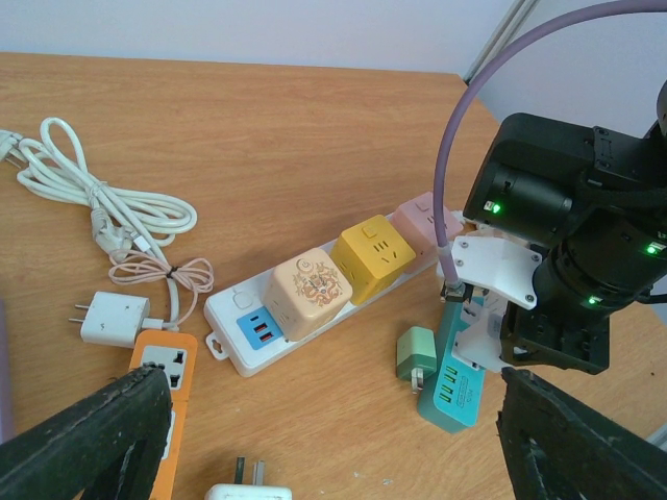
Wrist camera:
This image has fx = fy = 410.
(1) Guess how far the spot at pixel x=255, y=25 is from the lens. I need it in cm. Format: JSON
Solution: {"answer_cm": 60.3}
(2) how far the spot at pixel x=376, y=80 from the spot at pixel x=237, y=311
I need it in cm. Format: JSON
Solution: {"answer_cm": 54.7}
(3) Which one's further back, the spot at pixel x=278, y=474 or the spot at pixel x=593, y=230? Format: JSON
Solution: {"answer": "spot at pixel x=278, y=474"}
